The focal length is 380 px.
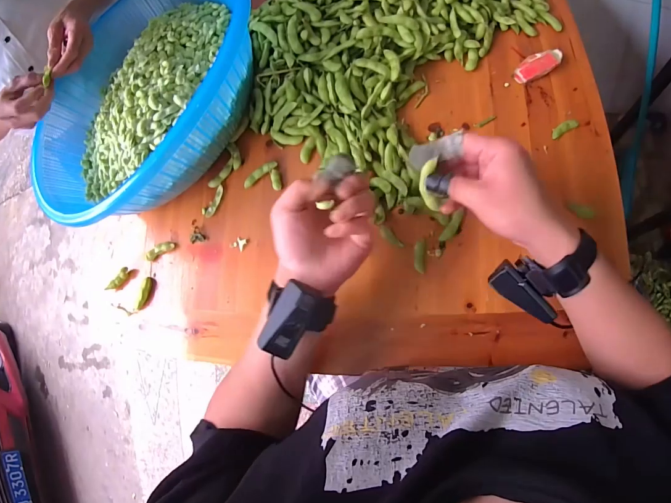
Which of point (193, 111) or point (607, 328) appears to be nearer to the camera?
point (607, 328)

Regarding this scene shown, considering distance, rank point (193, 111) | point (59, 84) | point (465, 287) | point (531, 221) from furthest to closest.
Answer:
1. point (59, 84)
2. point (465, 287)
3. point (193, 111)
4. point (531, 221)

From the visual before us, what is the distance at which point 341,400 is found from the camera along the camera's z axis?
292 millimetres

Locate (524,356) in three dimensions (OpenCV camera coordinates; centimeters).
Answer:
(20.3, 11.7, 36.5)

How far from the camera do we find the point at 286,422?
1.188 feet

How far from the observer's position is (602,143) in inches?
14.50

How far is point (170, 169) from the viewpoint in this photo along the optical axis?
415mm

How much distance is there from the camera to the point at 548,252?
273 millimetres

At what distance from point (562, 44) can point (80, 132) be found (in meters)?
0.80

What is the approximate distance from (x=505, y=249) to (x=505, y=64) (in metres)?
0.26

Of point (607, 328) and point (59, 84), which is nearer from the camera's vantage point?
point (607, 328)

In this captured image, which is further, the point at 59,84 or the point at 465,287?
the point at 59,84

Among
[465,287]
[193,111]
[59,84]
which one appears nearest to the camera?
[193,111]

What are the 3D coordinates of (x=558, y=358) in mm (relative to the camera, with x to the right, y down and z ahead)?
(243, 121, 354)

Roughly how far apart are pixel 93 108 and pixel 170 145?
1.258 ft

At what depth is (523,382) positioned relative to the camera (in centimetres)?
25.2

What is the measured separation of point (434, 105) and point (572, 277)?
0.929 ft

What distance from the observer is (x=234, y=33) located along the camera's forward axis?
358mm

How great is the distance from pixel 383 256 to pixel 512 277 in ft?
0.51

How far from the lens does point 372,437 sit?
0.25 meters

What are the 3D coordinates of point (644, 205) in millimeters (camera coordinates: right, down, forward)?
(1120, -173, 1038)

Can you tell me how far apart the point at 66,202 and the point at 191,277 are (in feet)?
0.82

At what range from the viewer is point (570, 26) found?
1.336ft
